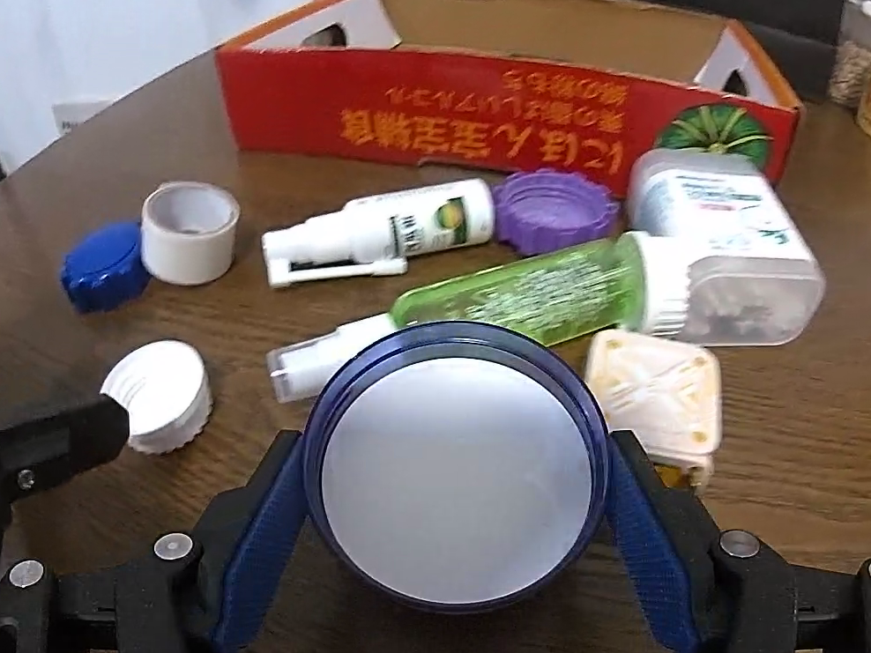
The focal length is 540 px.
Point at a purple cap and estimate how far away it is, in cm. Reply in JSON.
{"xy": [545, 211], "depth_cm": 23.0}
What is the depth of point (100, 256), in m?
0.215
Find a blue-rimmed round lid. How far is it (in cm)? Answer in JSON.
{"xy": [457, 442], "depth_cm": 11.8}
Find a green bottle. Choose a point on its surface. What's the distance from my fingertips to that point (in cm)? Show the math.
Where the fingertips would meet: at (461, 443), depth ~ 12.9 cm
Green bottle: at (633, 279), depth ~ 18.1 cm
Forward = object depth - fingertip depth = 18.1 - 12.9 = 5.2 cm
Right of the fingertips ~ 6.0 cm
Down from the fingertips ~ -4.2 cm
Straight-line distance = sqrt(forward**2 + right**2 + down**2) = sqrt(5.2**2 + 6.0**2 + (-4.2)**2) = 9.0 cm
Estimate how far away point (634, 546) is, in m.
0.090
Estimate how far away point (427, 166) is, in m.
0.298
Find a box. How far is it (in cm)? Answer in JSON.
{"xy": [496, 80], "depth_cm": 24.7}
